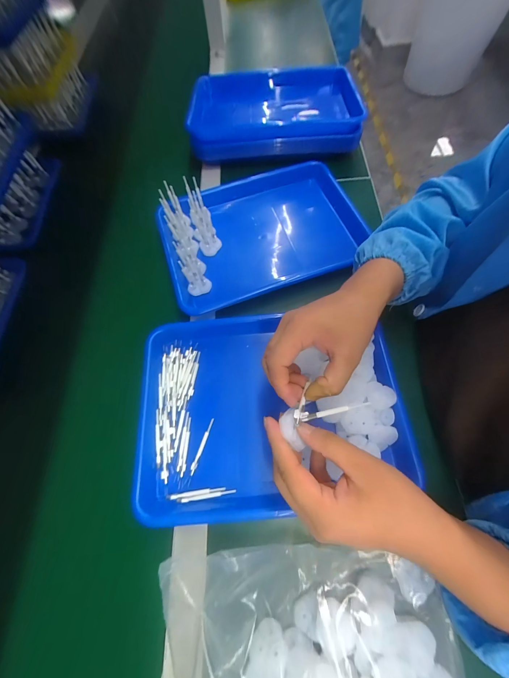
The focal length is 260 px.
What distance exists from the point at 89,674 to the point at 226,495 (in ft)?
1.420

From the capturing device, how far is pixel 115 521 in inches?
24.44

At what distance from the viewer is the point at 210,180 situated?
57.6 centimetres

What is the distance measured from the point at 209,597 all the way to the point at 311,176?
0.637 metres

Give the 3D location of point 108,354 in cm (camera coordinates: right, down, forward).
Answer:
(-44.5, 4.8, 79.3)

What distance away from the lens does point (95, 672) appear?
16.49 inches

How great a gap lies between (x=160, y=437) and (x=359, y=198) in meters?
0.579

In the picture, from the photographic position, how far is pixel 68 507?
62.3cm

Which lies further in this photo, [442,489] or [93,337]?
[93,337]

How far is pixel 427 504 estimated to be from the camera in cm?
20.2

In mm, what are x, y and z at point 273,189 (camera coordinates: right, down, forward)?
(38, -291, 508)

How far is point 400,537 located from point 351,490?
44mm

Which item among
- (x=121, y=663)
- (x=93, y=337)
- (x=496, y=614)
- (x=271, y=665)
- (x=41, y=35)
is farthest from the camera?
(x=93, y=337)

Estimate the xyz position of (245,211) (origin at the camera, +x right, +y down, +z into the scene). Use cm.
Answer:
(-1.6, -24.2, 49.3)

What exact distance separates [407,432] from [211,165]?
0.597m

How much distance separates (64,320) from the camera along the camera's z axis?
2.299 ft

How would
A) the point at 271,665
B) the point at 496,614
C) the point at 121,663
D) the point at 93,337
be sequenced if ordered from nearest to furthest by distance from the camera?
the point at 496,614 < the point at 271,665 < the point at 121,663 < the point at 93,337

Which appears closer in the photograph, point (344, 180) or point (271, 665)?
point (271, 665)

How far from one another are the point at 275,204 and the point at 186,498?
505 mm

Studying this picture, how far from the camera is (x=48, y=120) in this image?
574 mm

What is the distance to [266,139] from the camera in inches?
19.52

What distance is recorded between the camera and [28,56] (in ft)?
1.589

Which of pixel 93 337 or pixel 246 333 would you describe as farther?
pixel 93 337
